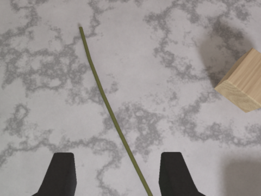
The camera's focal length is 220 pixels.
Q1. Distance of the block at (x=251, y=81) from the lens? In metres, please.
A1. The depth is 0.335 m.

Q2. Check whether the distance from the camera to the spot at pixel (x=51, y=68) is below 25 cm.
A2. no

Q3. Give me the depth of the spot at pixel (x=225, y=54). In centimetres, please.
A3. I'd say 39.7 cm.

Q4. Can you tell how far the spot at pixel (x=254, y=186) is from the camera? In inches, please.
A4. It's about 13.5 in away.

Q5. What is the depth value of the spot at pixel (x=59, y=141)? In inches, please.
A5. Close to 13.8 in.

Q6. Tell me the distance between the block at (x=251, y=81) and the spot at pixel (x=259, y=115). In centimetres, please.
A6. Just about 7.0 cm.

